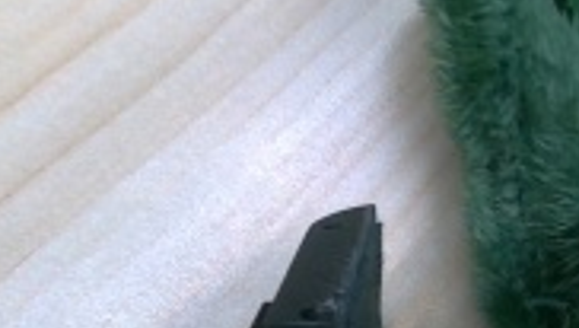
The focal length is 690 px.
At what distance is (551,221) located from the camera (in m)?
0.09

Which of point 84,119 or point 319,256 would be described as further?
point 84,119

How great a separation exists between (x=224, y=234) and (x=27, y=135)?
0.04 meters

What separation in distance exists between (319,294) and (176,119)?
2.66 inches

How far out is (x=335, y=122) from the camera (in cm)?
13.5

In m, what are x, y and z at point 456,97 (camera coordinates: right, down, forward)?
(0.023, -0.009, 0.095)

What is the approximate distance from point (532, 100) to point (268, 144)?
5.6cm

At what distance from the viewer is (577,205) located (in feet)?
0.29

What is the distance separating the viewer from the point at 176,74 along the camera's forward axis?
141mm

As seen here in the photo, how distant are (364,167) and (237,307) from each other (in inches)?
1.36

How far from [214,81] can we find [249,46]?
0.01 m

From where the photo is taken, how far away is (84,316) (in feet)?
0.40

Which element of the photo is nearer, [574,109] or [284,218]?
[574,109]

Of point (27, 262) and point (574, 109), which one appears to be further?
point (27, 262)

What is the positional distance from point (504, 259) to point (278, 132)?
0.06 m

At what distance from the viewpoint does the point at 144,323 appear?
0.12m

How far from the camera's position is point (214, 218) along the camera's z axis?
128 mm

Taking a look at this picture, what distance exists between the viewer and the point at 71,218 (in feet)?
0.43

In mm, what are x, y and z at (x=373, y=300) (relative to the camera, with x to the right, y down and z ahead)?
(11, 18, 92)

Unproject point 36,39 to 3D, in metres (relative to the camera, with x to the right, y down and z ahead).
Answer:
(-0.046, -0.023, 0.146)

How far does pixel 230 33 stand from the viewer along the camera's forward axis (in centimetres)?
14.5
